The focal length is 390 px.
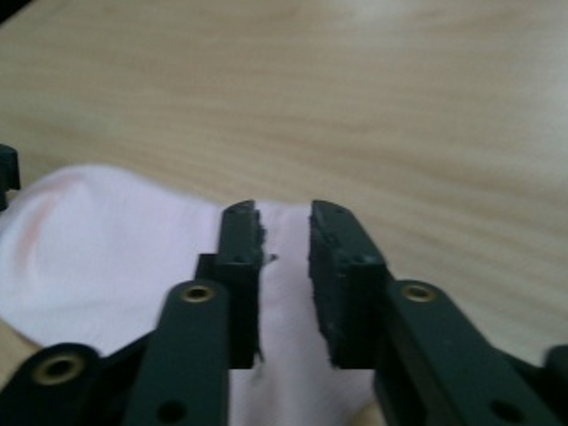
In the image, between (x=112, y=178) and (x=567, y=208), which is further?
(x=112, y=178)

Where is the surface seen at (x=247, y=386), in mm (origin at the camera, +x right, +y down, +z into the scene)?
(-12, 56, 123)

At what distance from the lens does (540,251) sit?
0.423 ft

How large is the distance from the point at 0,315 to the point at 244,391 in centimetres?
12.1

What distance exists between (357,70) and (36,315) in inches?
7.64

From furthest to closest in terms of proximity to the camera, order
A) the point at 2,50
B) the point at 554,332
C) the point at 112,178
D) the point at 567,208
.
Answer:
1. the point at 2,50
2. the point at 112,178
3. the point at 567,208
4. the point at 554,332

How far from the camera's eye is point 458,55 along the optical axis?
0.193 m

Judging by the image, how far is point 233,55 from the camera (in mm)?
247

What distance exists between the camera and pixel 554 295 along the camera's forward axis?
0.394 ft

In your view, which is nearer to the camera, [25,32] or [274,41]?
[274,41]

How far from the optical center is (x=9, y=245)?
175 mm

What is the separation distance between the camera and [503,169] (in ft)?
0.492

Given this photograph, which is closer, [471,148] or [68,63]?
[471,148]

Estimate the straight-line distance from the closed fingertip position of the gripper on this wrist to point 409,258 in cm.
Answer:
5.1

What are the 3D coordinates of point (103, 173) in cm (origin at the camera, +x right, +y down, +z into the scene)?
(-9.6, -2.1, 19.9)

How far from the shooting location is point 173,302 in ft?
0.222

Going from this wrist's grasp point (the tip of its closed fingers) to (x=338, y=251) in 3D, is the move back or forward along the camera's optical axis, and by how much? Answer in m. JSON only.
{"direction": "back", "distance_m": 0.032}

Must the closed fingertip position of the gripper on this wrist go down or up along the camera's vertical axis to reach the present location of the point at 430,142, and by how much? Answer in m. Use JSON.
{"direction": "up", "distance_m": 0.036}

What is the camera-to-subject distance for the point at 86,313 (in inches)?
6.00

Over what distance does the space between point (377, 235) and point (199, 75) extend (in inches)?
6.42

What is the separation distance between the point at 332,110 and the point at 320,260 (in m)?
0.119

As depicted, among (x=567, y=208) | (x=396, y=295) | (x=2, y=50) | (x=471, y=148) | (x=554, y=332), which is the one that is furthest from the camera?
(x=2, y=50)

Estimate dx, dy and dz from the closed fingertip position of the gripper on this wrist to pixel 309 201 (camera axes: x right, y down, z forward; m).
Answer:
(0.011, -0.011, 0.050)

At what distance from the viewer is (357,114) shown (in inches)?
7.34

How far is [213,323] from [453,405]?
35 mm

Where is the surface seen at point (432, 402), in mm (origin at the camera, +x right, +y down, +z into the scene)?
(20, 26, 54)

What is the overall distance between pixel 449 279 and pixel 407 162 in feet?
0.176
